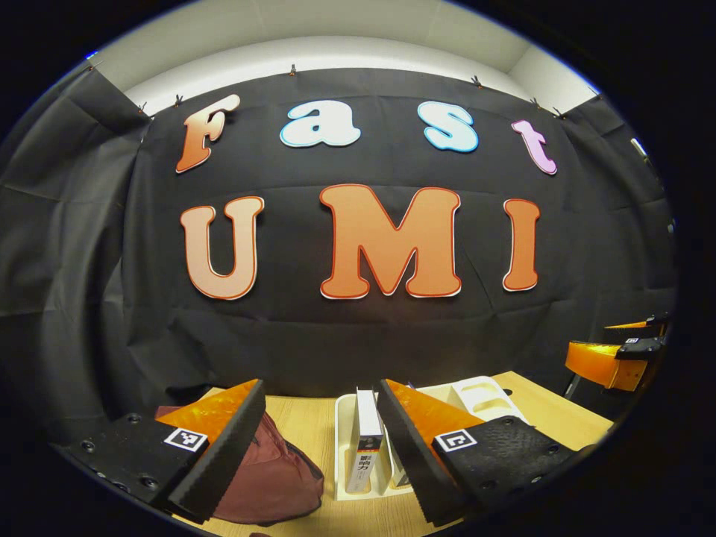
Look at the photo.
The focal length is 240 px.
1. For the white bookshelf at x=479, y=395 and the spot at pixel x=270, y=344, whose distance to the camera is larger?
The spot at pixel x=270, y=344
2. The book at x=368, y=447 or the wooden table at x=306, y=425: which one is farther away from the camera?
The wooden table
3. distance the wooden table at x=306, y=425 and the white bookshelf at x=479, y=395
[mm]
Around 481 mm
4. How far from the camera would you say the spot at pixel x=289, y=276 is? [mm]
Around 599 mm
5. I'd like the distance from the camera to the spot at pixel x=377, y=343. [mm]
Around 651 mm
